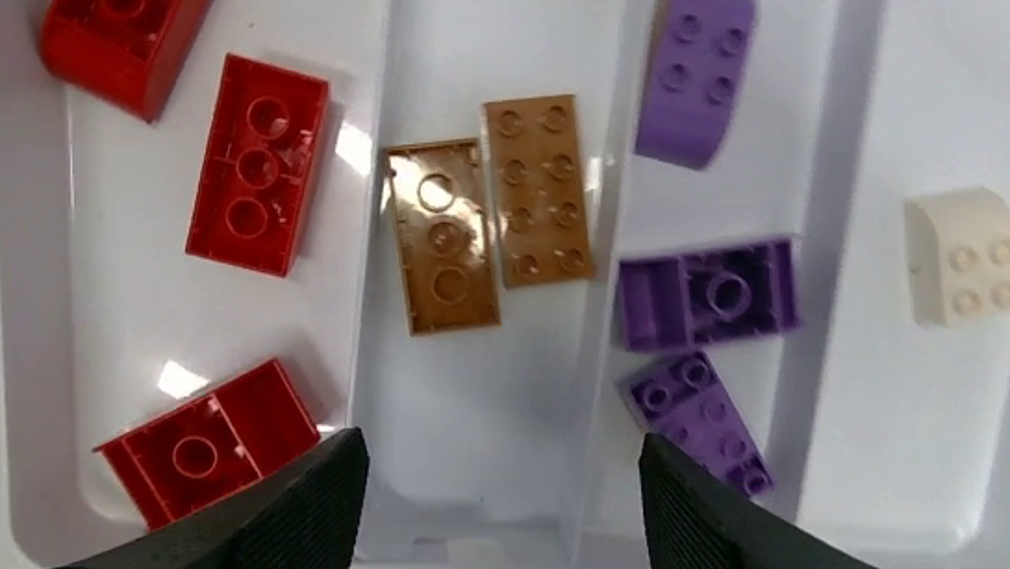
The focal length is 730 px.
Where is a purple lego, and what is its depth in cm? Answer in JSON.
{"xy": [703, 32], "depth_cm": 23.2}
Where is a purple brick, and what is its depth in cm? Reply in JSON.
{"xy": [686, 301], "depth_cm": 22.4}
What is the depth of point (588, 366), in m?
0.260
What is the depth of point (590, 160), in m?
0.252
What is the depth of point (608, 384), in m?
0.268
